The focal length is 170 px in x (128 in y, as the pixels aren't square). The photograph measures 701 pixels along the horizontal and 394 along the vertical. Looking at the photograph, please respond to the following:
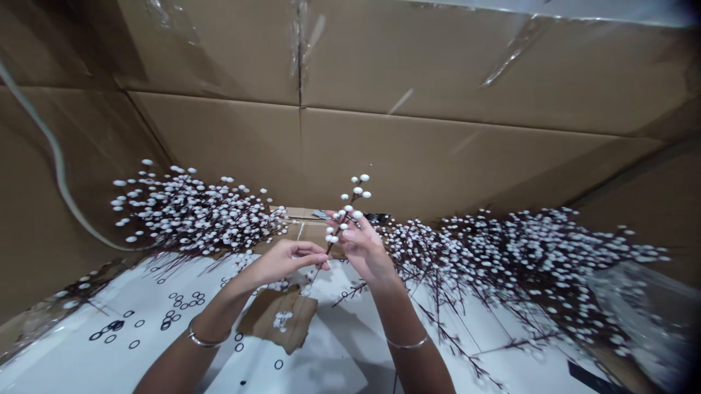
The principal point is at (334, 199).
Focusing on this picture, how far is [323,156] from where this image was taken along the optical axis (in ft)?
1.39

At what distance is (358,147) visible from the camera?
40.7 centimetres

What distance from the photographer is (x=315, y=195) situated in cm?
50.3

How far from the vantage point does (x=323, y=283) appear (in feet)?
1.41

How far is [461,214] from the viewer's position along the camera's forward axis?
1.834ft

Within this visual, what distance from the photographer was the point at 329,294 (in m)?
0.41

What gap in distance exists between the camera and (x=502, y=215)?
56.8 centimetres

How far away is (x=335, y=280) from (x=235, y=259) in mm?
275

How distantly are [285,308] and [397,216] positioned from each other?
17.51 inches

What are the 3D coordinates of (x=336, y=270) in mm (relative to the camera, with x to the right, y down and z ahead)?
(4, 245, 451)

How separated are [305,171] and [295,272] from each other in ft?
1.15

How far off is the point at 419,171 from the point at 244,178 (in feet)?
1.57

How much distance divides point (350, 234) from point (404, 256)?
0.34 m

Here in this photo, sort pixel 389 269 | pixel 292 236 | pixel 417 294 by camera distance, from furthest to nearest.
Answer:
pixel 292 236 > pixel 417 294 > pixel 389 269

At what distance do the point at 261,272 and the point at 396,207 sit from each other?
0.45 m

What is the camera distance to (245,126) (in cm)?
38.1

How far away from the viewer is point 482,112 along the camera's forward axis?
33.7 cm

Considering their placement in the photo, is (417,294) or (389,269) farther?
(417,294)

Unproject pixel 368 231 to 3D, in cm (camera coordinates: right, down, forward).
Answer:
(5.4, 6.5, 27.6)

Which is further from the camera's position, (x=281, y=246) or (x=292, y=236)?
(x=292, y=236)

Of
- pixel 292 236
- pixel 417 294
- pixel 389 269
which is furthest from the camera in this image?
pixel 292 236

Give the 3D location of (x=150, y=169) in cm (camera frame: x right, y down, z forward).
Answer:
(-45.1, -10.3, 42.1)
